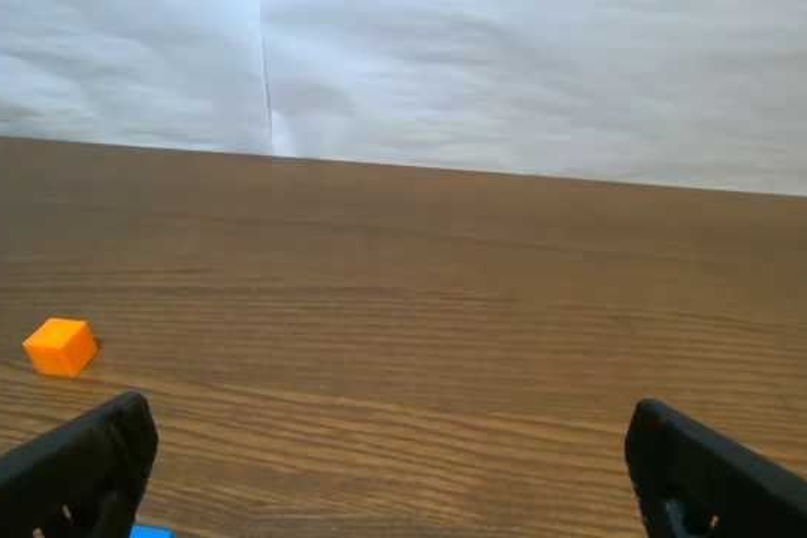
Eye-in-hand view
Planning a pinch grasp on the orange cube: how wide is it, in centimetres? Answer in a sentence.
The orange cube has a width of 4.1 cm.
